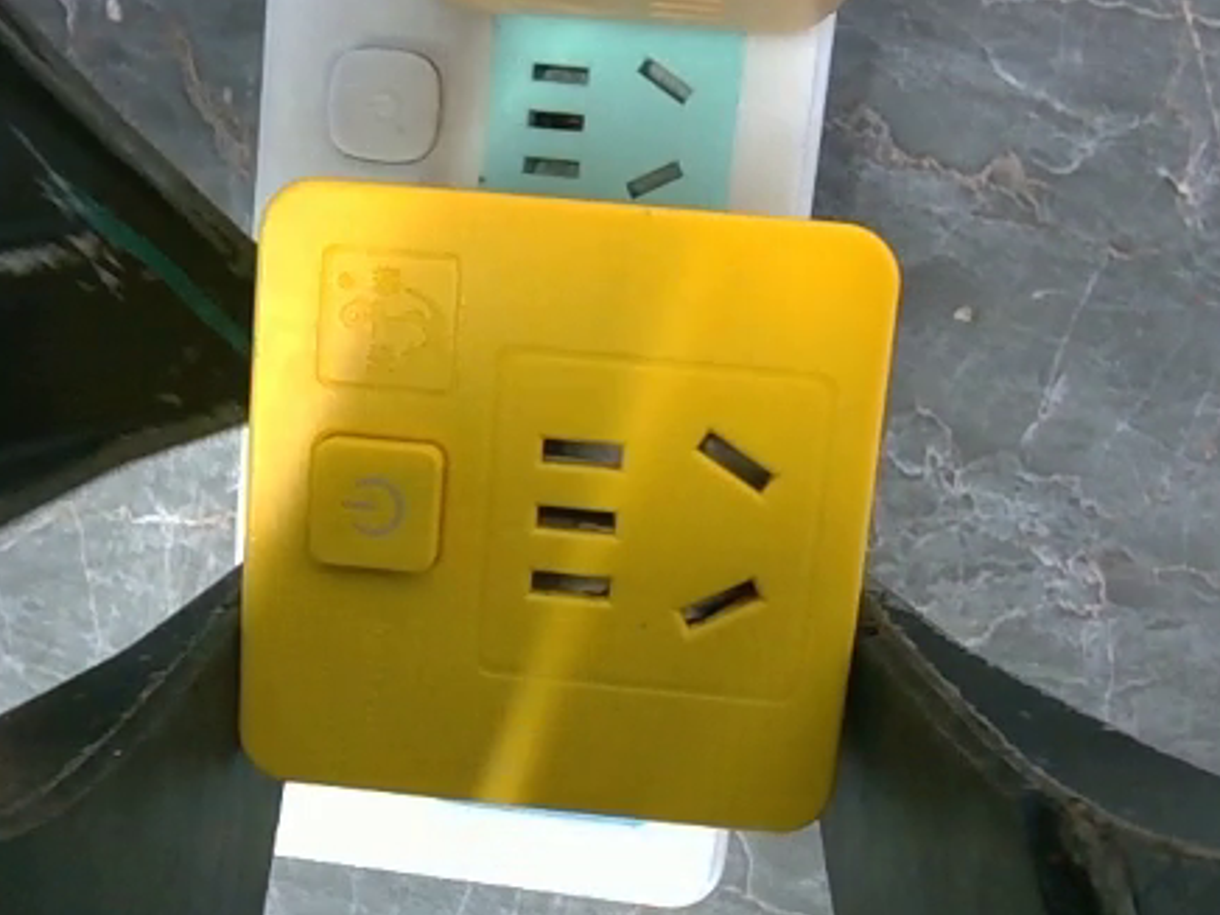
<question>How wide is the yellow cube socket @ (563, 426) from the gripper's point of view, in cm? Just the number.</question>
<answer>5.8</answer>
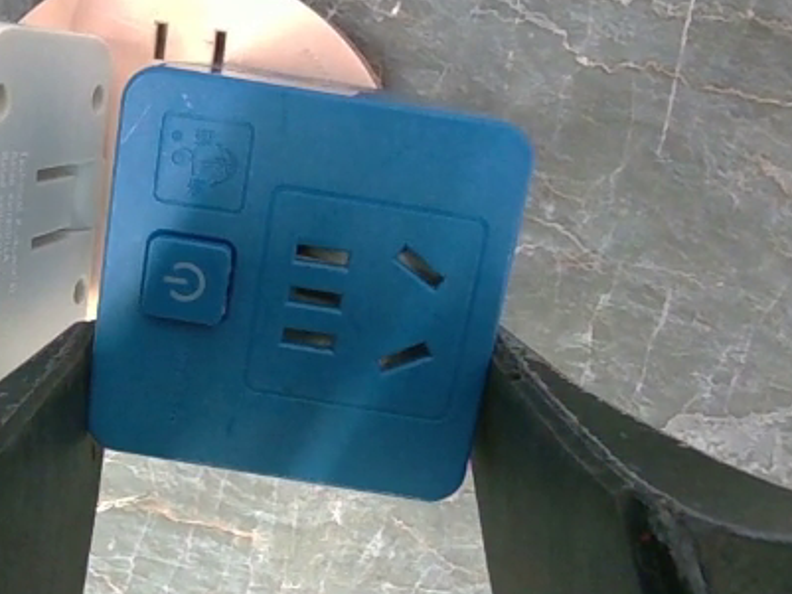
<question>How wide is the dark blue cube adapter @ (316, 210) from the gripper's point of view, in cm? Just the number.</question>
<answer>5.8</answer>
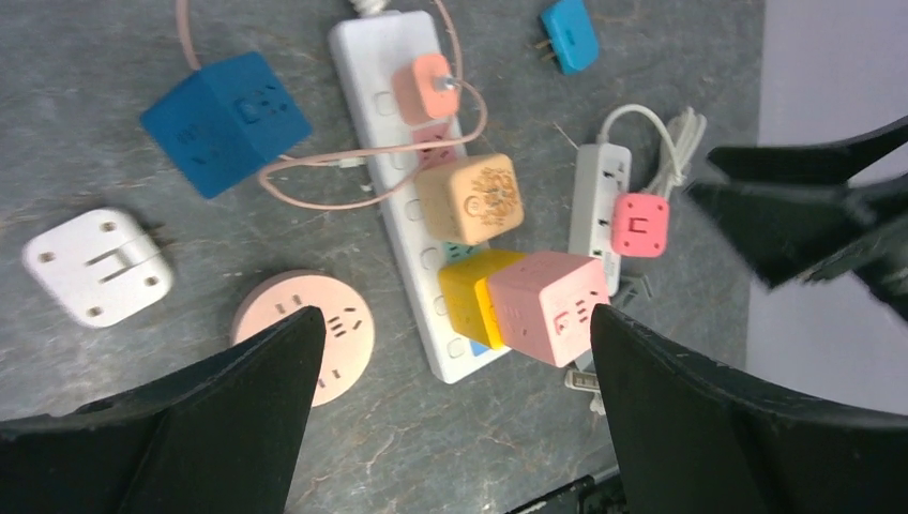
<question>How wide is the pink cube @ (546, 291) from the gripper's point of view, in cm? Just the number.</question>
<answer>7.8</answer>
